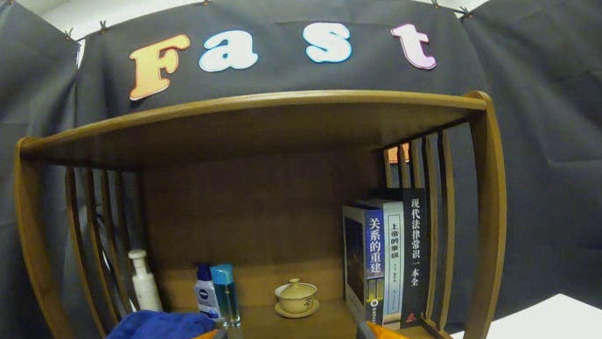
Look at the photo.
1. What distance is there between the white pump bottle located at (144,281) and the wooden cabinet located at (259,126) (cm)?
about 39.0 cm
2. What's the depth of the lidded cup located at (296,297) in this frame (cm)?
about 47.5 cm
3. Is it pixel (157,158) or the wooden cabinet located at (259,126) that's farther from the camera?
pixel (157,158)
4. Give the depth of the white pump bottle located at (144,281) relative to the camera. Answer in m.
about 0.438 m
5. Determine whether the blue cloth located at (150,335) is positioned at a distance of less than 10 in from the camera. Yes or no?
no
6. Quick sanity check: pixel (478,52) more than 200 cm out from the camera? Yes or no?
no
